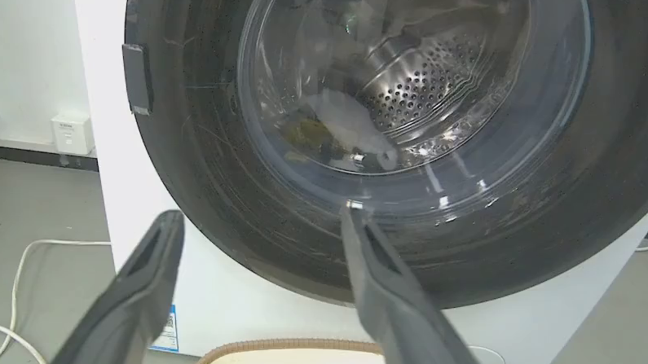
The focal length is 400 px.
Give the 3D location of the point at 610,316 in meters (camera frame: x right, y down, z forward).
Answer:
(0.575, 0.273, 0.861)

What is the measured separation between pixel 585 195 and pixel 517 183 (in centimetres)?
5.6

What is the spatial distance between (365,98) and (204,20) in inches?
7.04

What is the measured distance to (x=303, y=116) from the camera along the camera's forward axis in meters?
0.43

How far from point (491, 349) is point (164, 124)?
0.51 meters

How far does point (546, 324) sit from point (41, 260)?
0.89 meters

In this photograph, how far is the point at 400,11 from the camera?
383mm

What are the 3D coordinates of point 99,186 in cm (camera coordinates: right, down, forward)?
(-60.1, 1.1, 99.0)

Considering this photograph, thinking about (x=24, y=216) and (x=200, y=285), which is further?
(x=24, y=216)

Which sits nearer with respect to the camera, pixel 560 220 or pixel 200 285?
pixel 560 220

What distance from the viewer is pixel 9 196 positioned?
35.48 inches

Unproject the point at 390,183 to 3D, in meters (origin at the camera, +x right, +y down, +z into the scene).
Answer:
(0.072, 0.003, 0.464)

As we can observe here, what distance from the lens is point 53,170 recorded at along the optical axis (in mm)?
1024

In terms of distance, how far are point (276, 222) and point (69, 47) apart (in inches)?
31.17

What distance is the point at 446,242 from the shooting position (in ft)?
1.42

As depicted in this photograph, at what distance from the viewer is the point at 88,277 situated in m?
0.72

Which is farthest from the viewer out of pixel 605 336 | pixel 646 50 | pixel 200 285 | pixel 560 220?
pixel 605 336

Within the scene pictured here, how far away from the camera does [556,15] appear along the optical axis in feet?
1.20

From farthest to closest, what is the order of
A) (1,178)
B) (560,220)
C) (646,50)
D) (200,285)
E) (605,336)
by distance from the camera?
1. (1,178)
2. (605,336)
3. (200,285)
4. (560,220)
5. (646,50)

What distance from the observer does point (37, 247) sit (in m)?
0.77

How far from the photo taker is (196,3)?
12.78 inches

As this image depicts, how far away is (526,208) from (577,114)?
95 millimetres

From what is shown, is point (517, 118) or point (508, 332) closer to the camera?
point (517, 118)
